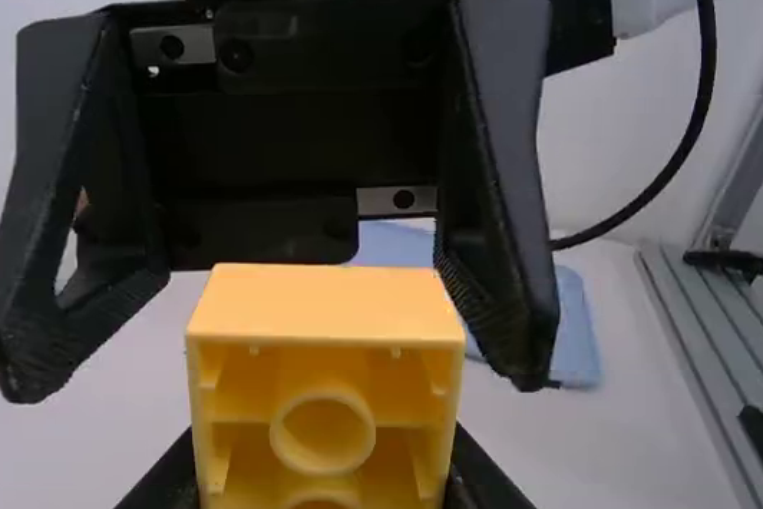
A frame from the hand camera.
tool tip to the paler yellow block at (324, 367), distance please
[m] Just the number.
0.033
